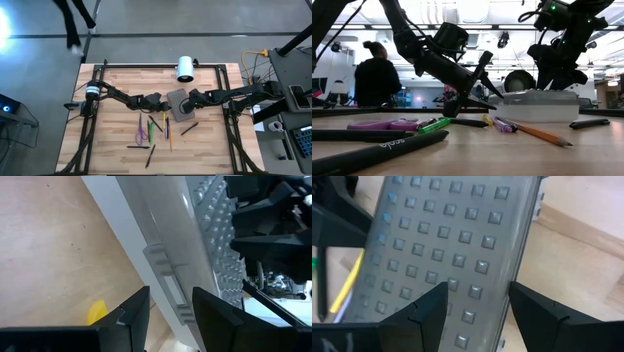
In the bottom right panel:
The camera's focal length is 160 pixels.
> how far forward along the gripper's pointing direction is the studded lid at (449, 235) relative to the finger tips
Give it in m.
0.027 metres
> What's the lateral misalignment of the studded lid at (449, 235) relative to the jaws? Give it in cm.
2.4 centimetres to the left
